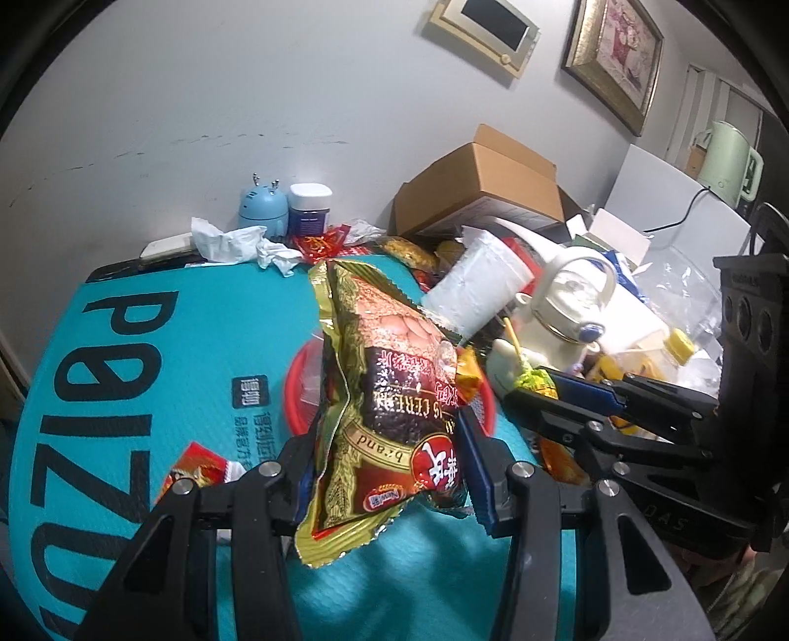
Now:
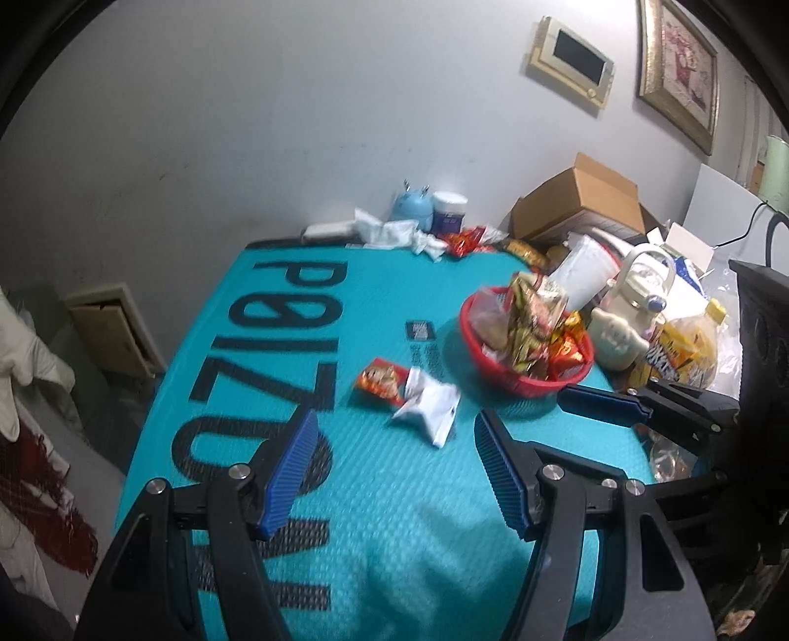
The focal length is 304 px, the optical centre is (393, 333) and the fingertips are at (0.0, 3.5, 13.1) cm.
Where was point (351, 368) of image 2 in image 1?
[165, 458]
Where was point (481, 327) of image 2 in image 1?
[312, 396]
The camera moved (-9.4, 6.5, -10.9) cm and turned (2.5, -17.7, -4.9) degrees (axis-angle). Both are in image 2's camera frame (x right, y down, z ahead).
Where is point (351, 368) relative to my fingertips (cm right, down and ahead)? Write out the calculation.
Same point in image 1: (165, 458)
Lens distortion: too large to triangulate
Estimated depth: about 35.2 cm
Right of the camera = (x - centre x) * depth / focal length = (351 - 393) * 35.2 / 304 = -4.9 cm
Down from the camera = (y - centre y) * depth / focal length = (368 - 333) * 35.2 / 304 = 4.1 cm
Offset = (right, down, depth) - fingertips = (-4.9, 4.1, 35.2) - (0.0, 3.5, 13.1) = (-4.9, 0.6, 22.1) cm
Between the fingers? no
